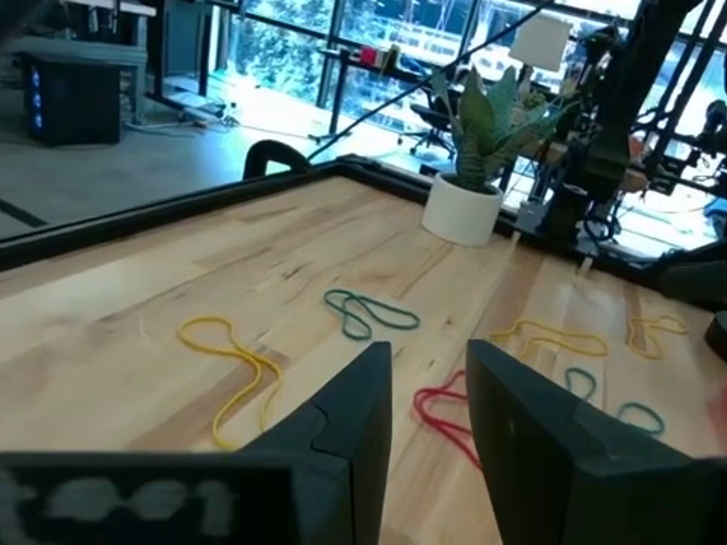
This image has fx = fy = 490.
<question>Is the surface at [82, 353] less than 200 mm out from the lens? (Y/N)</question>
<answer>N</answer>
<question>From where this photo was taken, how far away is the surface at [382, 477]?</question>
<answer>Around 82 mm.</answer>
<question>Does the surface at [109, 200] appear deeper in the image than the surface at [688, 441]? (Y/N)</question>
<answer>Y</answer>
